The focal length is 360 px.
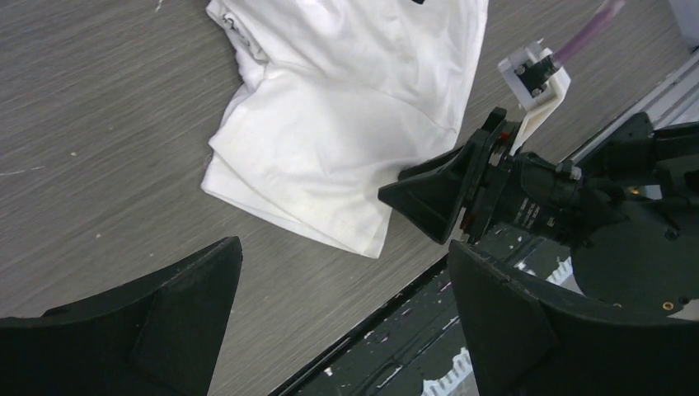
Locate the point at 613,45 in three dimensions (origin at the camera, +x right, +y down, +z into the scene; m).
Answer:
(0.388, -0.225, 0.517)

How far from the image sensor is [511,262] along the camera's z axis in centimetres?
45.2

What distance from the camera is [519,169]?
267 millimetres

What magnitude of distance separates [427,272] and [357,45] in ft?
0.85

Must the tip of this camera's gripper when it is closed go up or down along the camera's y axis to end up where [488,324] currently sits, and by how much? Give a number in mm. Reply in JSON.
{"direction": "down", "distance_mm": 19}

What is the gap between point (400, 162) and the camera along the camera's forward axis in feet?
1.30

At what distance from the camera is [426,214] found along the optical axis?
1.047 feet

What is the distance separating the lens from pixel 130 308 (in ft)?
0.24

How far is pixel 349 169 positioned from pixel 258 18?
0.17m

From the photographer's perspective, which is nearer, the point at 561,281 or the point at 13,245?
the point at 13,245

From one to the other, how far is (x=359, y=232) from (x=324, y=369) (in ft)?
0.49

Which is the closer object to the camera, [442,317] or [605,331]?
[605,331]

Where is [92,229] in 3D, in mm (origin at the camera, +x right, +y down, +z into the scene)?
(-224, 27, 307)

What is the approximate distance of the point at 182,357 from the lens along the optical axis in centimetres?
9.6

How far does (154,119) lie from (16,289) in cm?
17.8

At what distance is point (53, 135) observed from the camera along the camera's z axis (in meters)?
0.30

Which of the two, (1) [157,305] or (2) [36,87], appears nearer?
(1) [157,305]

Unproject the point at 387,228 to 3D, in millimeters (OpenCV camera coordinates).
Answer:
(41, 31, 388)

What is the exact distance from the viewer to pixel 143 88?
320mm

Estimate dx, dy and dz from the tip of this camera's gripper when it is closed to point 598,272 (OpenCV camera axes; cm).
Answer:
(14.2, 2.3, 4.7)

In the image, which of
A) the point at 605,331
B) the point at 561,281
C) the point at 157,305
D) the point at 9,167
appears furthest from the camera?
the point at 561,281

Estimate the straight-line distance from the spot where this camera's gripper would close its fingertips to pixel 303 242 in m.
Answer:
0.22

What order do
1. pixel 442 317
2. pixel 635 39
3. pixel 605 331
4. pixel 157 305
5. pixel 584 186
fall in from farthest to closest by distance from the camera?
pixel 635 39
pixel 442 317
pixel 584 186
pixel 157 305
pixel 605 331

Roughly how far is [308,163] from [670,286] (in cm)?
28.8

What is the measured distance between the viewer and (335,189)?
0.37m

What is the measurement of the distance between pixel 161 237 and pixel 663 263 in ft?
1.19

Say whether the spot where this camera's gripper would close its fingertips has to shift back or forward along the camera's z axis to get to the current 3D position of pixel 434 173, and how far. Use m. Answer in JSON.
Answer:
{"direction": "forward", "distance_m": 0.145}
